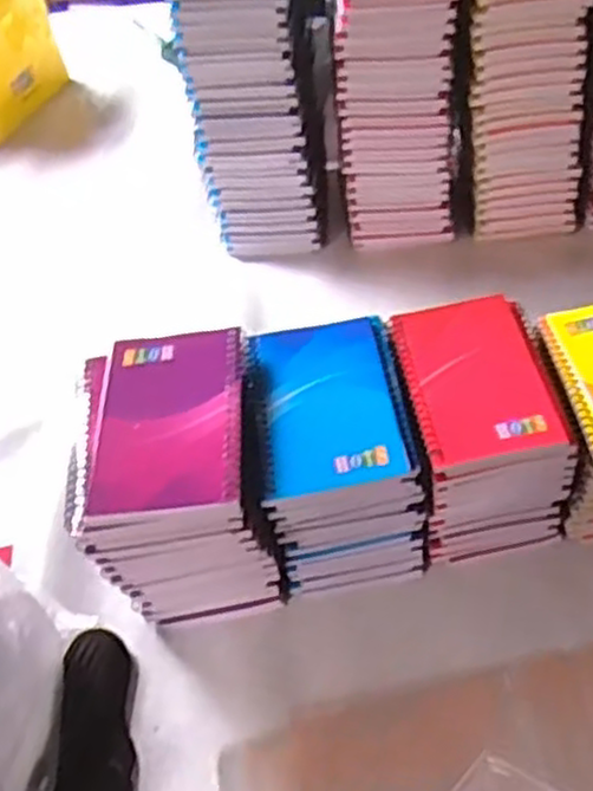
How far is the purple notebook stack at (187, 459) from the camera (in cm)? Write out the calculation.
Edge pixels: (174, 335), (174, 624)
True span: about 18.2 cm
Span in the image = 624 - 335 = 289 px
Focal length: about 850 px
Distance = focal length * true span / span in the image = 850 * 18.2 / 289 = 53.5 cm
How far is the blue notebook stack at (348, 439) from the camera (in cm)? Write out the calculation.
Edge pixels: (310, 327), (355, 587)
True span: about 17.4 cm
Span in the image = sqrt((355 - 310)^2 + (587 - 327)^2) = 264 px
Distance = focal length * true span / span in the image = 850 * 17.4 / 264 = 56.0 cm
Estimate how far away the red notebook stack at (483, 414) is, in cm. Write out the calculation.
Edge pixels: (466, 300), (510, 551)
True span: about 17.3 cm
Span in the image = sqrt((510 - 466)^2 + (551 - 300)^2) = 255 px
Distance = focal length * true span / span in the image = 850 * 17.3 / 255 = 57.7 cm
